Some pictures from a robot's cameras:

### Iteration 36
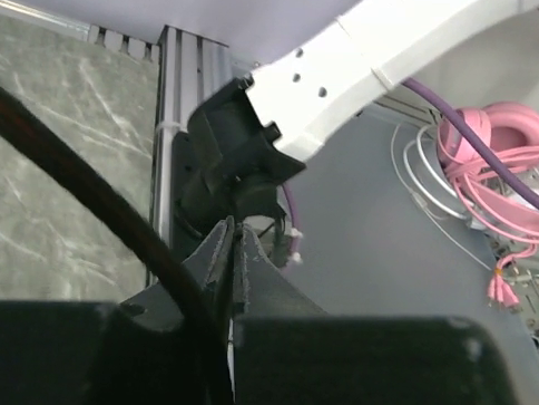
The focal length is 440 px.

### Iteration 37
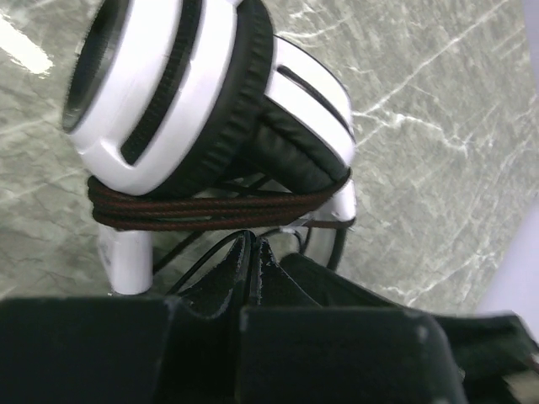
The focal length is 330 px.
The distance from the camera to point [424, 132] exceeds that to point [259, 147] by 8.3 inches.
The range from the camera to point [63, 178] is 6.8 inches.
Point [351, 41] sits 10.5 inches from the camera.
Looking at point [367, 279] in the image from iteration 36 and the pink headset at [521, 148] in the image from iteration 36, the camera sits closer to point [367, 279] in the image from iteration 36.
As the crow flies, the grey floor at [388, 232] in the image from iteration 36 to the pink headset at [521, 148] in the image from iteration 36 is 8.4 inches.
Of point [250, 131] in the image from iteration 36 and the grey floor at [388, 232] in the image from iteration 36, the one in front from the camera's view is point [250, 131] in the image from iteration 36.
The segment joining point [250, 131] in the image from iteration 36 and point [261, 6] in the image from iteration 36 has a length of 13.1 inches.
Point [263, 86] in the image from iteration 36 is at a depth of 12.0 inches.
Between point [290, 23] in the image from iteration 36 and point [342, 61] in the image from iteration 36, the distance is 13.8 inches.
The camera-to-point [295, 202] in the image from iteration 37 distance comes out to 6.1 inches.
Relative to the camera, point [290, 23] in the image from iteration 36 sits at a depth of 23.2 inches.
